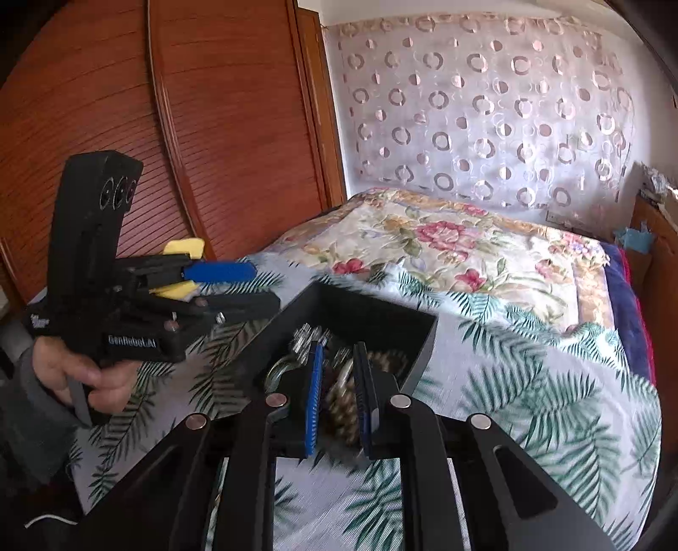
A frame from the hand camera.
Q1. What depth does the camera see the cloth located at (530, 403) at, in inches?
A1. 6.5

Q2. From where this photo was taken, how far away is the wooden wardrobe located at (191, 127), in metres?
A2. 0.672

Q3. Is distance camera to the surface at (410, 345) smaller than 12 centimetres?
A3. no

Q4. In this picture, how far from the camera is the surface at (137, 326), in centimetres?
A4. 9.3

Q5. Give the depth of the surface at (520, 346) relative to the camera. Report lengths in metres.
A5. 0.214

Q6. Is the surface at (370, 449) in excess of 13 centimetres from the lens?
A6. no

